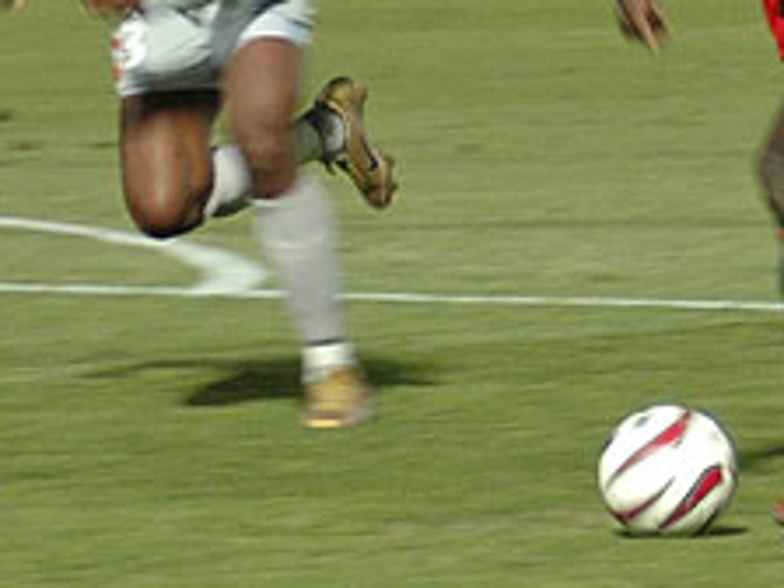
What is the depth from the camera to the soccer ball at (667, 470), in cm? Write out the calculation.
Opposite edges: (596, 470), (738, 470)
Physical size across the line of sight ~ 27.6 cm
Apparent size = 738 - 596 = 142 px
Focal length ~ 7250 px
Distance from the camera = focal length * physical size / apparent size = 7250 * 27.6 / 142 = 1409.2 cm
